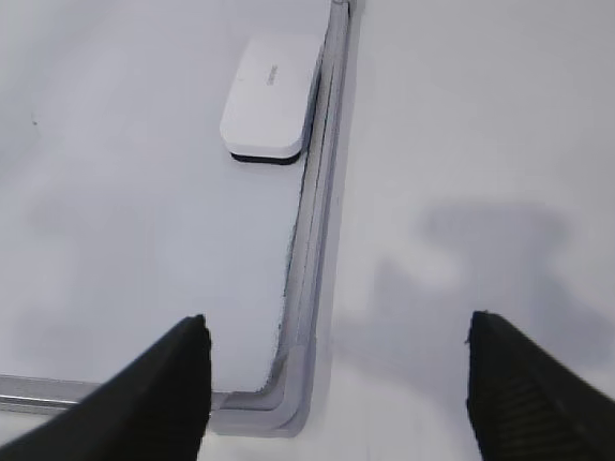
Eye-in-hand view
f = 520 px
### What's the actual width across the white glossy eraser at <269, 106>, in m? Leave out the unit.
0.065

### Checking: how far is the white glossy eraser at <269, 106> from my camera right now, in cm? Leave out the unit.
39.5

